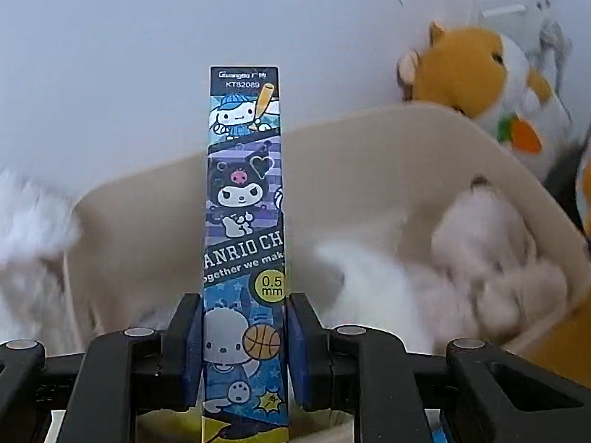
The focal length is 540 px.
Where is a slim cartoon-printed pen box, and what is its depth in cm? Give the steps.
Pixel: (244, 372)
Opposite edges: (204, 261), (283, 261)
Span in the image = 283 − 204 = 79 px
Actual span ≈ 2.0 cm
Distance from the camera = focal length × actual span / span in the image = 540 × 2.0 / 79 = 13.7 cm
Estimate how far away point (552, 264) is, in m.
0.31
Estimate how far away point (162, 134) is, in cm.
37.6
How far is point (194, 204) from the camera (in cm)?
39.3
